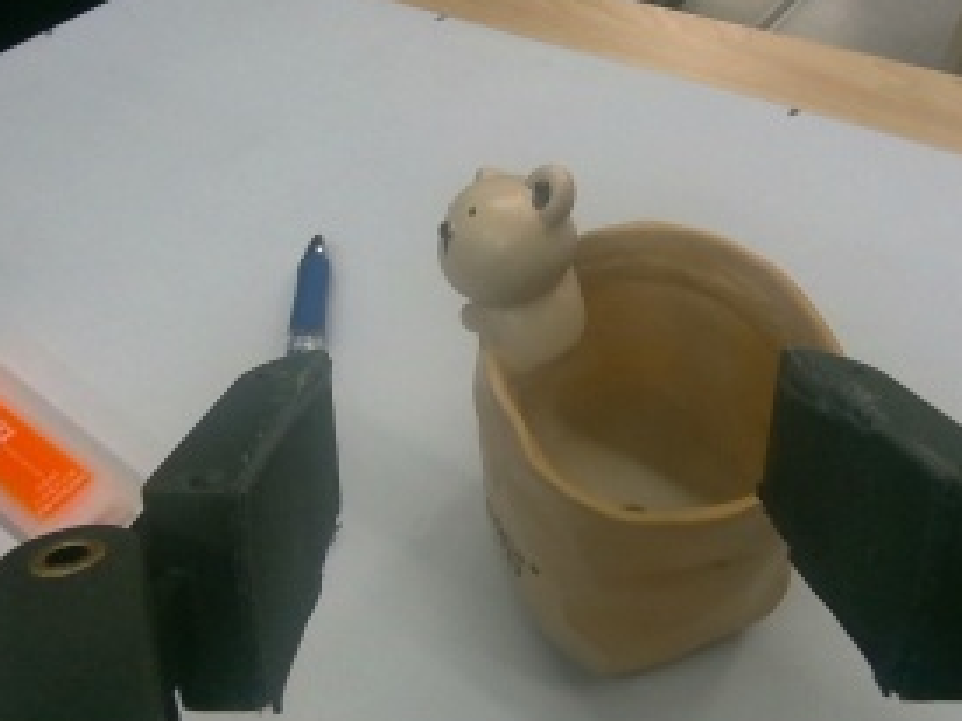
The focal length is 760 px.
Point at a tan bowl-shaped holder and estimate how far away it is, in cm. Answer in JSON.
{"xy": [627, 432], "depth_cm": 21.8}
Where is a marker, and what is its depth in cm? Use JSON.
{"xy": [313, 288], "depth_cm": 26.8}
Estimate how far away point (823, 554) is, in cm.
8.8
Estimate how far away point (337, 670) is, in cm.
19.1
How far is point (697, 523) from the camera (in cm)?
12.3
